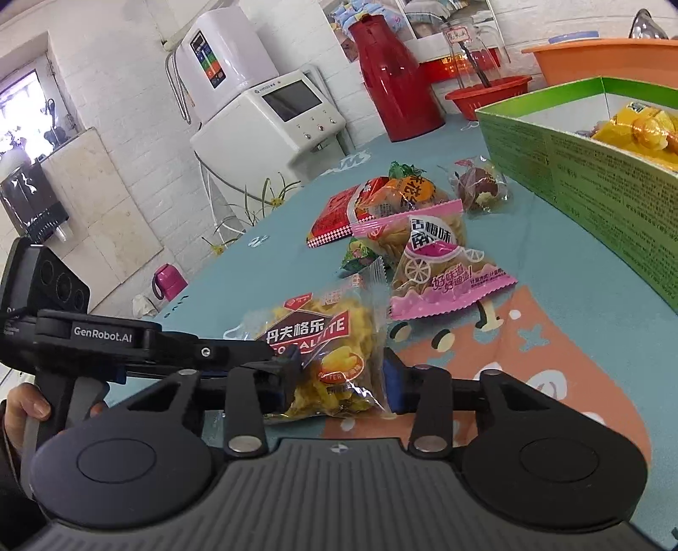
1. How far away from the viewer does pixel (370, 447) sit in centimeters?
Close to 6 centimetres.
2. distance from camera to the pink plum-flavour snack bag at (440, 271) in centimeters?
17 centimetres or so.
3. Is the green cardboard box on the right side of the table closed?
No, it is open.
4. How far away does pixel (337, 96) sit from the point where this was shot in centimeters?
Depth: 79 centimetres.
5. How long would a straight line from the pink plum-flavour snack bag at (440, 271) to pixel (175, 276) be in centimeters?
Somewhere around 65 centimetres.
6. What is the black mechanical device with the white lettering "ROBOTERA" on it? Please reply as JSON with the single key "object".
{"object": "robotic gripper"}
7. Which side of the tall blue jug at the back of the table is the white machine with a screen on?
The jug is red, not blue; the machine is to its left.
